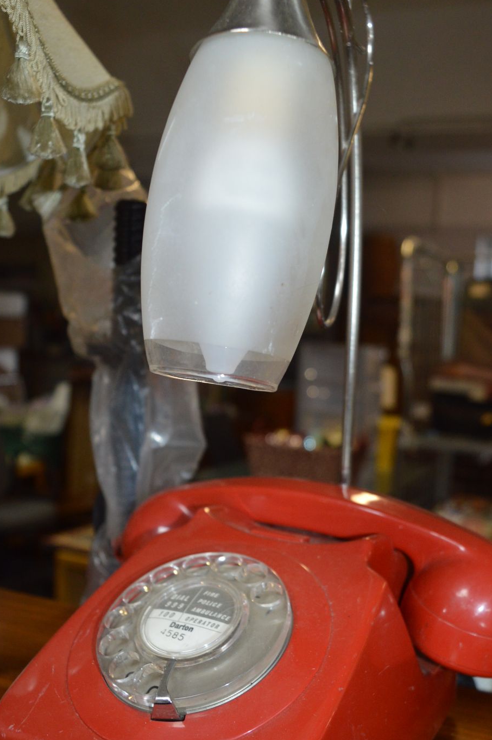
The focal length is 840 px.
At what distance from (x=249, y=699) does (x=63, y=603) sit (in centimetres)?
44

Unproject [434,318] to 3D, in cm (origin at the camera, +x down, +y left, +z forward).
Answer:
(-20, -72, 325)

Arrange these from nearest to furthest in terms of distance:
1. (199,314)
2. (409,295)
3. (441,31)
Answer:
(199,314) → (441,31) → (409,295)

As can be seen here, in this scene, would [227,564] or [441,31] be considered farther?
[441,31]

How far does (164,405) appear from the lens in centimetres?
94

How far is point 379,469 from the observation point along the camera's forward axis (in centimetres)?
316

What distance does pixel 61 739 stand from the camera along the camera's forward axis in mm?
529

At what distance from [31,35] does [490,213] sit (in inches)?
217

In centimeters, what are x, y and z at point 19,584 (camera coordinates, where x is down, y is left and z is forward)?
(85, 89, 330)

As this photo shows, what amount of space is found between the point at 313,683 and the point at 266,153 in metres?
0.33

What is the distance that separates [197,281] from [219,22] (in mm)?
144

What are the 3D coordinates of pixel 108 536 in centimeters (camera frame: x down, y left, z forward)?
(19, 15, 94)

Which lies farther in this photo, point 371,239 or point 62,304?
point 371,239

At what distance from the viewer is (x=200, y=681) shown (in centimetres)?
55

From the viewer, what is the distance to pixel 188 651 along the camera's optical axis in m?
0.57

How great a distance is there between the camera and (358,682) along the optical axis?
0.54 metres

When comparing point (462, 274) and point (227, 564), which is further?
point (462, 274)

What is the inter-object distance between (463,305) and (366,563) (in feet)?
9.38

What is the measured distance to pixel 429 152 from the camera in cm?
497

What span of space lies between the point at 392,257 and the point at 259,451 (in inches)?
138

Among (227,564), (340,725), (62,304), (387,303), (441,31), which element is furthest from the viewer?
(387,303)

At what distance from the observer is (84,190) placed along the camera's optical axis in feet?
2.86

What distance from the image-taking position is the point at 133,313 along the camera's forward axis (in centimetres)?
91
